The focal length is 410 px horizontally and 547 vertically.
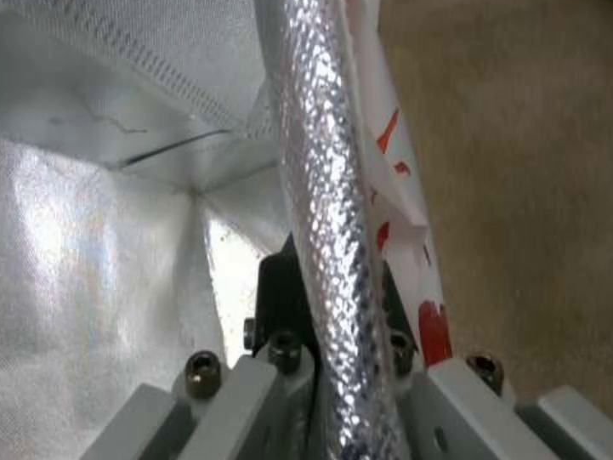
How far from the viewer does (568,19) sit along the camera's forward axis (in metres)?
0.970

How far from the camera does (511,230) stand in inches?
29.86

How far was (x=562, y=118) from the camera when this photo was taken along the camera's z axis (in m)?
0.855

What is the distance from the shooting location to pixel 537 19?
98.2 centimetres

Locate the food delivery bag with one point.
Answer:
(336,178)

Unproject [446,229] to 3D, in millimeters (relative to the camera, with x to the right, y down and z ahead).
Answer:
(255, -1, 768)

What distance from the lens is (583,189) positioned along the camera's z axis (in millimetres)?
782

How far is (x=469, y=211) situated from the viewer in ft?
2.566

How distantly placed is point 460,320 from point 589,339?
0.632 feet

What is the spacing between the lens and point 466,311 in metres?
0.697

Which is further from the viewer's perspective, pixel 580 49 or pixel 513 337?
pixel 580 49

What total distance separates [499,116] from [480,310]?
347mm

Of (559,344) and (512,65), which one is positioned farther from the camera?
(512,65)

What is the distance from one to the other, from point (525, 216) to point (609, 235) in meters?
0.132

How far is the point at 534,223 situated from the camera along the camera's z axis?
761 millimetres

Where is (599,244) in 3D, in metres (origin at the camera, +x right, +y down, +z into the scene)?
(0.501, 0.019, 0.732)

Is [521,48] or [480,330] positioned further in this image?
[521,48]

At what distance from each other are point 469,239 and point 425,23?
1.552ft
